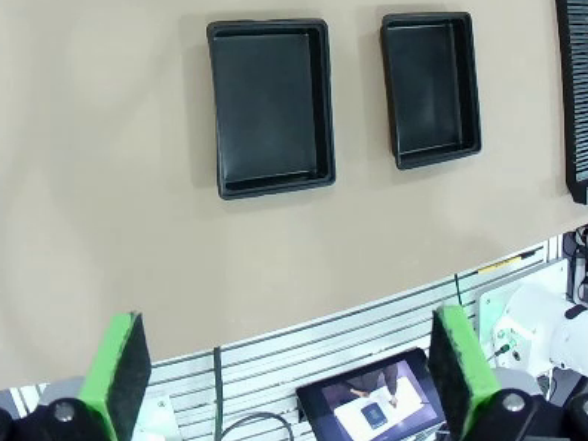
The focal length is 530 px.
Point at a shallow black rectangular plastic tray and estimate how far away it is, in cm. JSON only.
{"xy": [269, 64], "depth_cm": 60.1}
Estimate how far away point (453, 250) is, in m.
0.733
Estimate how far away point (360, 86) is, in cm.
64.6
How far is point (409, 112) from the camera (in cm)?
67.4
